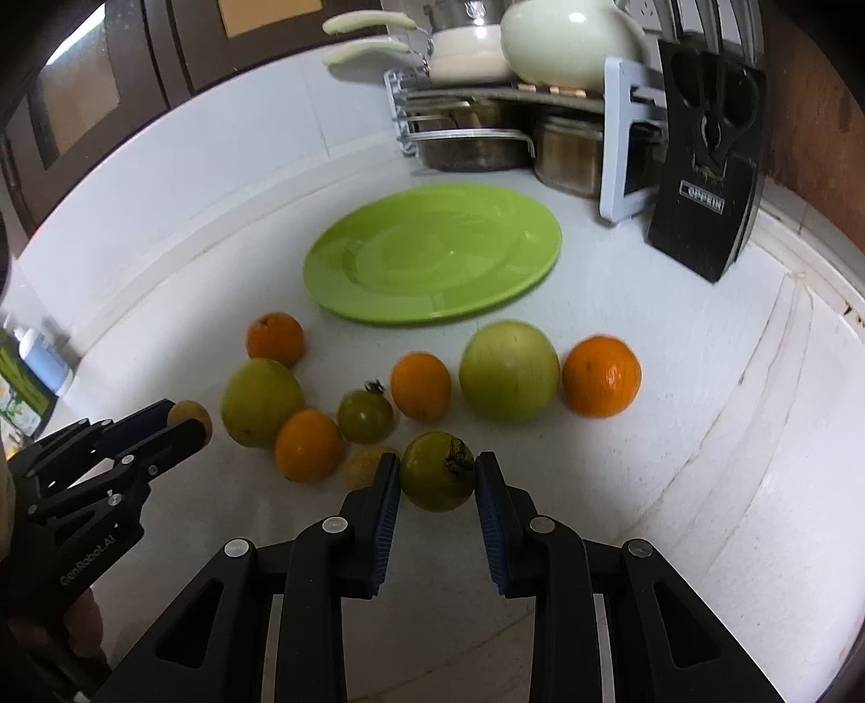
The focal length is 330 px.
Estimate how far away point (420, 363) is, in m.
0.166
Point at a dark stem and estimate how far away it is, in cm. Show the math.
Position in the image: (460, 458)
Opposite edges: (450, 441), (464, 476)
Size in pixels = sqrt((464 - 450)**2 + (476 - 441)**2) = 38 px
Physical size ~ 1.3 cm
Distance from the camera = focal length * physical size / size in pixels = 330 * 1.3 / 38 = 11.3 cm
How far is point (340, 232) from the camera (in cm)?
30.1
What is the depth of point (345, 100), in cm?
38.9
